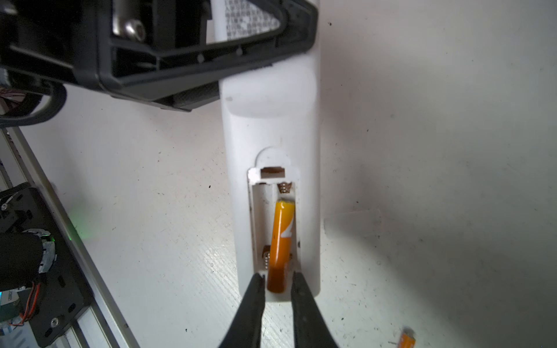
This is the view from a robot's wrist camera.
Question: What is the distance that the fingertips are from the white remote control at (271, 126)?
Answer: 7.0 centimetres

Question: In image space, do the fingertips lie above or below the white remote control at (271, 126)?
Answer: below

